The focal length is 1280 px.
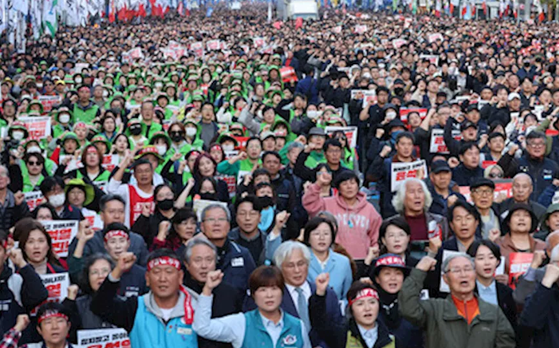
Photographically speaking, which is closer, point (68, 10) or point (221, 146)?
point (221, 146)

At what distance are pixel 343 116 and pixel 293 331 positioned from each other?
13357 mm

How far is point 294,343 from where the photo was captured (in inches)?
262

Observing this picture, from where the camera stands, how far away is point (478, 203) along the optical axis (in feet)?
30.9

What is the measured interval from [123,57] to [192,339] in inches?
1031

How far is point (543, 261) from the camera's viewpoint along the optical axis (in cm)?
767

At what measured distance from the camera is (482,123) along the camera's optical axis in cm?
1560

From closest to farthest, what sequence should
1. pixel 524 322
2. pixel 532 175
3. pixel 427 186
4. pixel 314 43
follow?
1. pixel 524 322
2. pixel 427 186
3. pixel 532 175
4. pixel 314 43

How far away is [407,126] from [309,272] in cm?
757

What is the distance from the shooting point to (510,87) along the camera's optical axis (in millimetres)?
18841

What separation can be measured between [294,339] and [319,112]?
9958 mm

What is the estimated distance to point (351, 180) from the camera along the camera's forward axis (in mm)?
9508

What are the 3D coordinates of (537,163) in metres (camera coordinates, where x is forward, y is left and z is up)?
(12.35, -2.50, 0.10)

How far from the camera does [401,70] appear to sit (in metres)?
22.2

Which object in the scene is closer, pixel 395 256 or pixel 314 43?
pixel 395 256

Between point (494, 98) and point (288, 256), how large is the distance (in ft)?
34.2

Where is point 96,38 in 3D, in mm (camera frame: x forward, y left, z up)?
(43058, 6160, 4551)

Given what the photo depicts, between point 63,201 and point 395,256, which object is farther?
point 63,201

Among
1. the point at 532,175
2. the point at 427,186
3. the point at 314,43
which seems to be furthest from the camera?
the point at 314,43

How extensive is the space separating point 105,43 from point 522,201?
99.1 feet

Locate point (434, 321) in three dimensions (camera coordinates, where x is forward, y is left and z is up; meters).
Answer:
(6.79, -0.82, -0.78)

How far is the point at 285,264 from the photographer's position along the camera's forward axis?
7.08 m

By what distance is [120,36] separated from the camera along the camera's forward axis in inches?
1779
